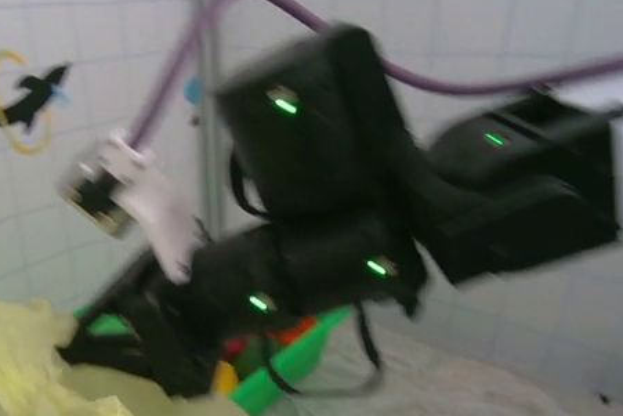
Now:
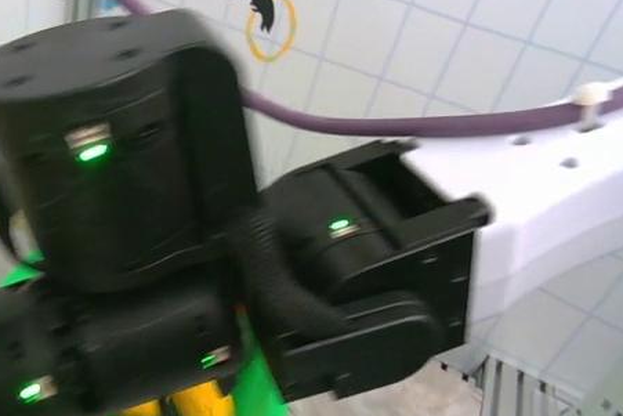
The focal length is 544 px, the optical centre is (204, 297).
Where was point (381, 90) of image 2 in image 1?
hidden
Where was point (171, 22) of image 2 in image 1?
moved
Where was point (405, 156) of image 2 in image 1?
moved
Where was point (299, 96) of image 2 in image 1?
hidden
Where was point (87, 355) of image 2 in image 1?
moved
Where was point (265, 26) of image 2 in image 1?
hidden
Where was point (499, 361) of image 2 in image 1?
out of view
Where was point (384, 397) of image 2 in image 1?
out of view
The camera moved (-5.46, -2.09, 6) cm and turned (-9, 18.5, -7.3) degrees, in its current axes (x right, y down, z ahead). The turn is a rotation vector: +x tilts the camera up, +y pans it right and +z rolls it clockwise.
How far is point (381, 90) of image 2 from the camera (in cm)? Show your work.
Match in image 1: hidden, so can't triangulate
Depth ≈ 66.6 cm
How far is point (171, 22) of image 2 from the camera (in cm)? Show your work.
Match in image 1: it moved, so can't triangulate
Depth ≈ 14.0 cm
